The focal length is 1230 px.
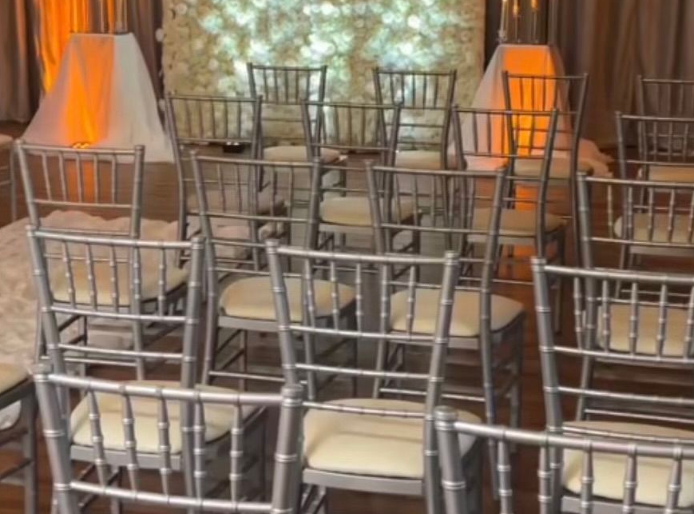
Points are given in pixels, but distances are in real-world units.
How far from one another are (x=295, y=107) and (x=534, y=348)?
15.3ft

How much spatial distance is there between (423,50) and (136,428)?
6444 mm

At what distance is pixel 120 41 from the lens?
7.97 m

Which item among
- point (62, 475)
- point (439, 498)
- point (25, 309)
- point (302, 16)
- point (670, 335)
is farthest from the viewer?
point (302, 16)

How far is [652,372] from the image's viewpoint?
415 centimetres

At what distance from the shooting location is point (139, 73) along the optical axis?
812 cm

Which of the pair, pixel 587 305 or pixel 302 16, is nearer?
pixel 587 305

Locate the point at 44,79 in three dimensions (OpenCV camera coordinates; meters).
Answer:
(-2.40, -1.41, 9.73)

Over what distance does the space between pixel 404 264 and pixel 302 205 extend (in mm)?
3100

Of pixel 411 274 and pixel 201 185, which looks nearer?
pixel 411 274

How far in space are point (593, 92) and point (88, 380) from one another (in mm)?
7849

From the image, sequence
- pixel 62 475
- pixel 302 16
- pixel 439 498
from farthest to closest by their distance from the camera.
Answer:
pixel 302 16 → pixel 439 498 → pixel 62 475

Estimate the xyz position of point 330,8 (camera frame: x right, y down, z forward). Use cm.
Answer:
(-12, -175, 863)

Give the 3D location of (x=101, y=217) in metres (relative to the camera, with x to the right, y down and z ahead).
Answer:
(-1.28, -0.21, 6.43)

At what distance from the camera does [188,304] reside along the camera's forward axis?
2.46 meters

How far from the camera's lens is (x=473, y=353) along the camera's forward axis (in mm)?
4340

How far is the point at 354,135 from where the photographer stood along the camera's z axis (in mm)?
8505

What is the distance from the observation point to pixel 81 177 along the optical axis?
11.5 ft

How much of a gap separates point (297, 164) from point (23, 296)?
1.99 meters

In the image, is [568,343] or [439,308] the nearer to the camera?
[439,308]

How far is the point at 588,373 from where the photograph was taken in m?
2.83

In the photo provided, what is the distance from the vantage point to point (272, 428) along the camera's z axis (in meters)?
3.62

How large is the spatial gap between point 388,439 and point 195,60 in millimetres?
6804
